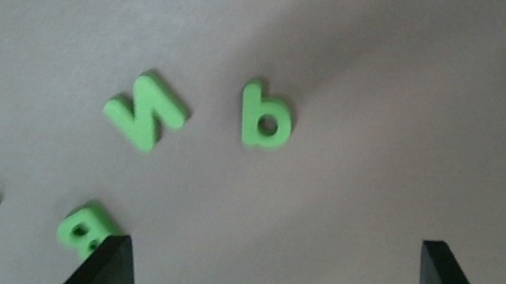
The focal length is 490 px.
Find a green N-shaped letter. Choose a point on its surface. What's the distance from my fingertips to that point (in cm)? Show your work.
Where the fingertips would meet: pixel (277, 263), depth: about 16.4 cm
Green N-shaped letter: pixel (154, 107), depth: about 24.0 cm
Forward = object depth - fingertip depth = 24.0 - 16.4 = 7.6 cm
Right of the fingertips: about -6.5 cm
Down from the fingertips: about -4.8 cm
Distance = sqrt(forward^2 + right^2 + down^2) = sqrt(7.6^2 + (-6.5)^2 + (-4.8)^2) = 11.1 cm
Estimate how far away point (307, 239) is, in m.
0.27
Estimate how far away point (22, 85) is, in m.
0.24
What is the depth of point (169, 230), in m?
0.27
